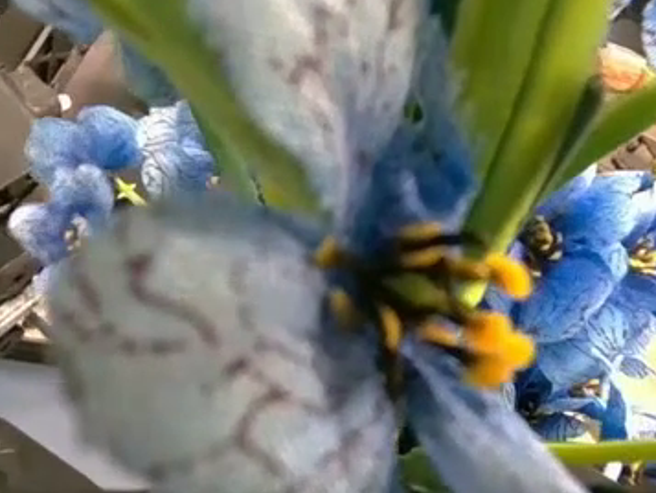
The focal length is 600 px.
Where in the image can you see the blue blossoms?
(362,291)

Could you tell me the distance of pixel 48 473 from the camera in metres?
0.19

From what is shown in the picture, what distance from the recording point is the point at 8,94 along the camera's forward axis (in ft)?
0.59

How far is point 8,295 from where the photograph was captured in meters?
0.21

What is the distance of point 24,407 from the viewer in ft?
1.16
